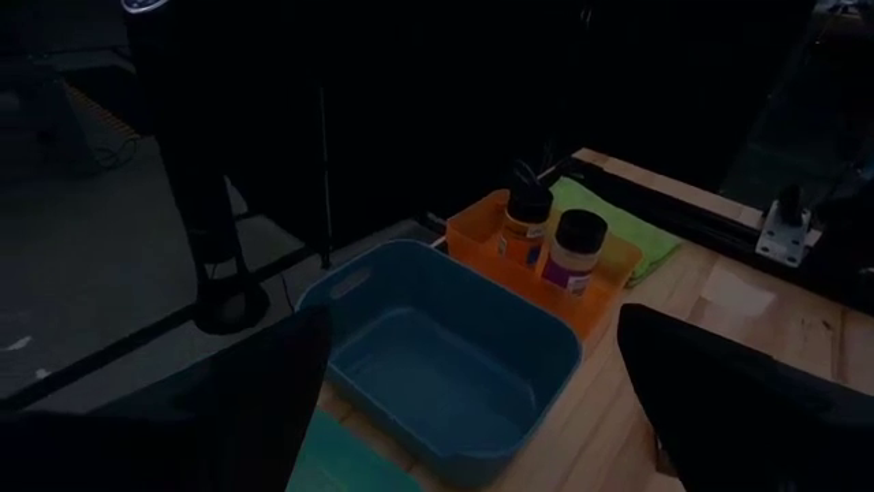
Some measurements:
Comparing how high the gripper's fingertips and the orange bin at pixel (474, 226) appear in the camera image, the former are lower.
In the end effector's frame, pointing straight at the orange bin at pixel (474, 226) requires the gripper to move down.
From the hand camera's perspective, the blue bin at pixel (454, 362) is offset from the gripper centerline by 19 cm down.
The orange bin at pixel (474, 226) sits 42 cm from the gripper's fingertips.
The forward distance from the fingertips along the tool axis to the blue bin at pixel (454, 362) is 26 cm.
